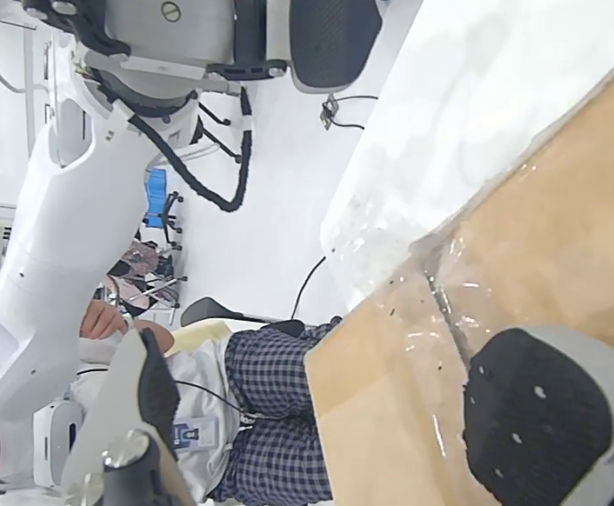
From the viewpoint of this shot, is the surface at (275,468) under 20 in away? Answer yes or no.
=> No.
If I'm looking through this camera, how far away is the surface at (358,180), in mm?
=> 498 mm.
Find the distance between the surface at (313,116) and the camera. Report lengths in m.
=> 1.988 m.
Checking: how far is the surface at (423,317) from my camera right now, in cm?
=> 14.9 cm.
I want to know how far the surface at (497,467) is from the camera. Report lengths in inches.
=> 3.2 in.
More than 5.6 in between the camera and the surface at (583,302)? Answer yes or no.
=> No.
